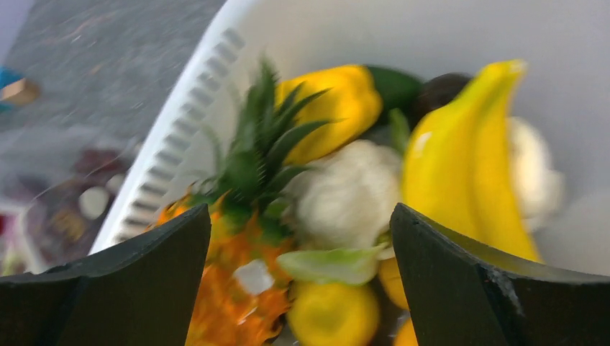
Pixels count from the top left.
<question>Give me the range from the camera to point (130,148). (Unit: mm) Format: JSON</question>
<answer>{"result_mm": 418}</answer>
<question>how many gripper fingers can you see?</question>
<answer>Two gripper fingers are visible.</answer>
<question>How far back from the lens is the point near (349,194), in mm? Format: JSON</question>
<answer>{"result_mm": 193}</answer>
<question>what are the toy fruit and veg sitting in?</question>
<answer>They're in a white plastic basket.</answer>
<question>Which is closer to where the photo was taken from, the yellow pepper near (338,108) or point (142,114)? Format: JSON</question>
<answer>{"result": "yellow pepper near (338,108)"}</answer>
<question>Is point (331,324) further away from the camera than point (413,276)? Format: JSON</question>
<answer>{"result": true}</answer>
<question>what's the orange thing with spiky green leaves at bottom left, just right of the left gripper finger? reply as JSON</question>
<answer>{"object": "pineapple"}</answer>
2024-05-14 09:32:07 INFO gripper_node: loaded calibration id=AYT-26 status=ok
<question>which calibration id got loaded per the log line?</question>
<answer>AYT-26</answer>
